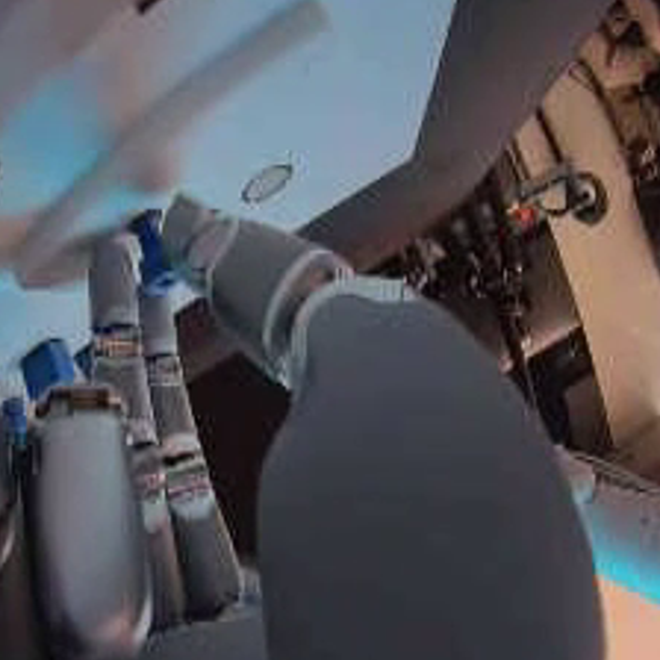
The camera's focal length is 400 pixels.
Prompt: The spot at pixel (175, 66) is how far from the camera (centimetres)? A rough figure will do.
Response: ~8cm.

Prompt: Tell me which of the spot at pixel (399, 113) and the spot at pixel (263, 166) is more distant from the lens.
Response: The spot at pixel (399, 113).

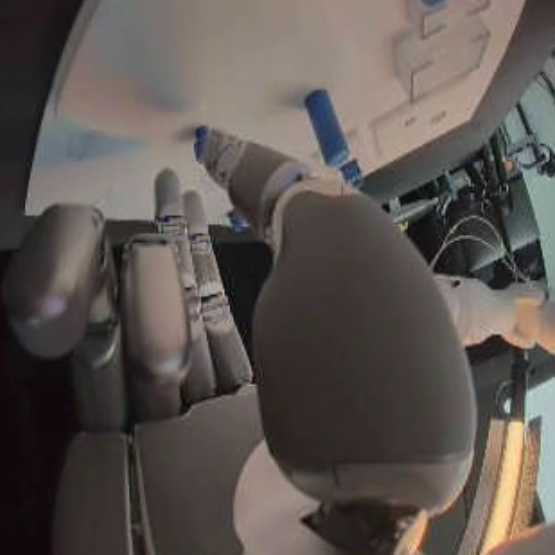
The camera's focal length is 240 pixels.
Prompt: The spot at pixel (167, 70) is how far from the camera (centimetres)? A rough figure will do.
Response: ~9cm.

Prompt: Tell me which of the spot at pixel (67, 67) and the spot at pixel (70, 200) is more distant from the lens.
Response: The spot at pixel (70, 200).

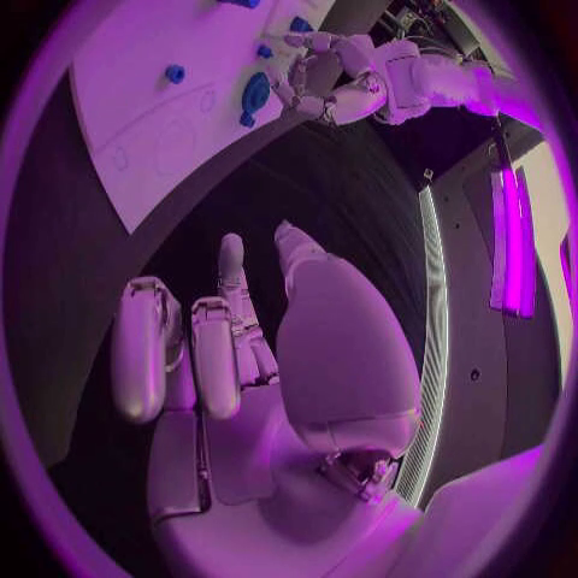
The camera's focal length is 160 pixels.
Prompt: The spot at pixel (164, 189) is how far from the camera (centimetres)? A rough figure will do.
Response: ~17cm.

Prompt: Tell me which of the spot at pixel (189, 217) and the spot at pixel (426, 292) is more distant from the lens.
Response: The spot at pixel (426, 292).

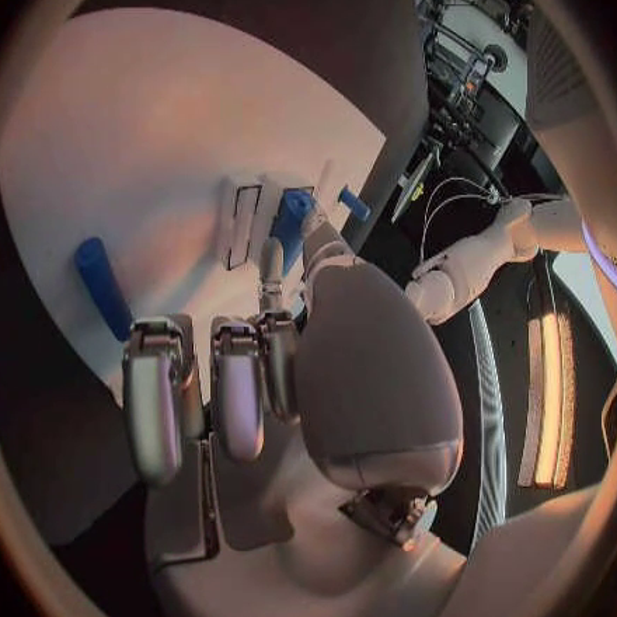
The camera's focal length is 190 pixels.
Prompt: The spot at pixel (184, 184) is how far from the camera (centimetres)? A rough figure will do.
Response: ~8cm.

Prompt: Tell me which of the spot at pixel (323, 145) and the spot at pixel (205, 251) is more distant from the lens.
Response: The spot at pixel (323, 145).

